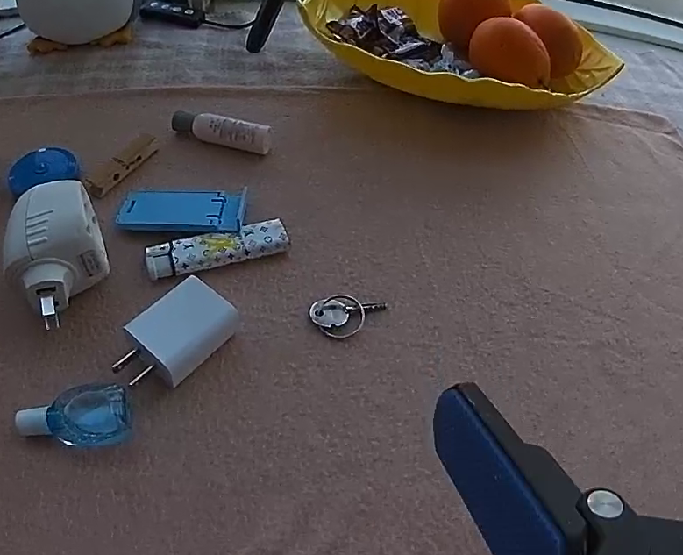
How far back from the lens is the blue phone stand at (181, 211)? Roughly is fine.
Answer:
0.31m
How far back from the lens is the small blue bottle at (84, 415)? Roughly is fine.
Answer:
0.22m
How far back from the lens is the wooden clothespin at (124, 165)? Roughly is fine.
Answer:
0.33m
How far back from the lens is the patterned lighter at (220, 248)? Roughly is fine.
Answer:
0.30m
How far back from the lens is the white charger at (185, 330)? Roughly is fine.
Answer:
0.25m
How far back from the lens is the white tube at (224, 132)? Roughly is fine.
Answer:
0.35m
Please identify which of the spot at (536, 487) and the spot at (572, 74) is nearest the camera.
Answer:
The spot at (536, 487)
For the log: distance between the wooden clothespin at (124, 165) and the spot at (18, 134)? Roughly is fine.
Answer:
0.11m
